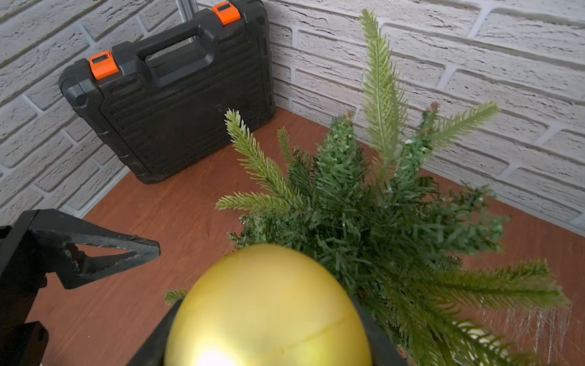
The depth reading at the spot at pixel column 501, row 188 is 21.7 inches.
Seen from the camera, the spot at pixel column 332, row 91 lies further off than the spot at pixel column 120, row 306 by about 5.8 inches.
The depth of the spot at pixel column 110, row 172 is 24.5 inches.
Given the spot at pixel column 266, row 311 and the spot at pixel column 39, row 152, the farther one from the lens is the spot at pixel column 39, row 152.
